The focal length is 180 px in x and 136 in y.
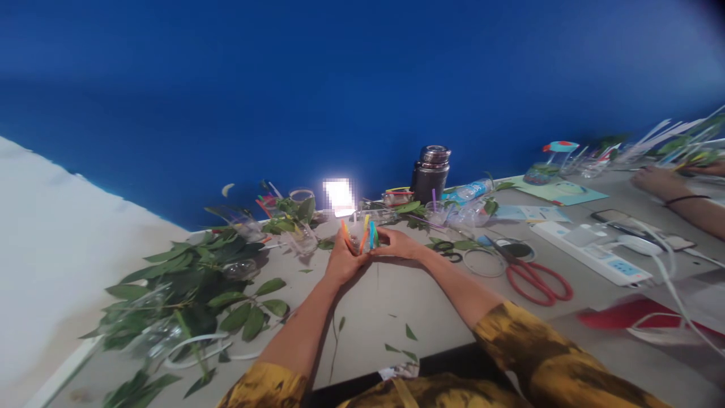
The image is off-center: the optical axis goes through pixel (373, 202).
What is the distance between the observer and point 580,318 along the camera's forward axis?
84.2cm

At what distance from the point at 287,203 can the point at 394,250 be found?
0.969 ft

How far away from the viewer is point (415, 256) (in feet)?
1.232

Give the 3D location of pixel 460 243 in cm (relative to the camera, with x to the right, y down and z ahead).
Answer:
(22.7, 14.0, 46.4)

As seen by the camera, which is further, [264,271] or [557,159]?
[557,159]

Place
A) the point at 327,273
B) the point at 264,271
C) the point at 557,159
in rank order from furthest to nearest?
the point at 557,159 > the point at 264,271 > the point at 327,273

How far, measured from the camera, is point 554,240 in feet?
1.435

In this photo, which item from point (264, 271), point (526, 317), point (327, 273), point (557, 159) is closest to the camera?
point (526, 317)

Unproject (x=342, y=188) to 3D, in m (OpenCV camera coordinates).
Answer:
(-0.094, -0.060, 0.561)

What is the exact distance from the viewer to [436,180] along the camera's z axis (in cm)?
45.8

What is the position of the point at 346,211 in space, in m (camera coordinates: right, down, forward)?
(-0.084, 0.038, 0.566)

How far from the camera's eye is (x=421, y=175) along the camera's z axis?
462 mm

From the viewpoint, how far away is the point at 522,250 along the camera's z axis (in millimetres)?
431

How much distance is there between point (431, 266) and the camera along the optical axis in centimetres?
36.1

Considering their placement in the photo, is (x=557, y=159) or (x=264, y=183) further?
(x=557, y=159)

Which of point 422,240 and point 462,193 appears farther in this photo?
point 462,193

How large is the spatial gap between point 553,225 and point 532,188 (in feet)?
0.880

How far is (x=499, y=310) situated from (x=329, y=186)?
20.12 inches

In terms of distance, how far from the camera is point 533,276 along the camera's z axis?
0.377 m

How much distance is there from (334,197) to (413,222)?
258 mm

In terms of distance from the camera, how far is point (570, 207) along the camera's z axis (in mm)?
556

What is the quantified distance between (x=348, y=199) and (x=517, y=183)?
65.9 cm

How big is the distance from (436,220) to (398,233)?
0.188 metres
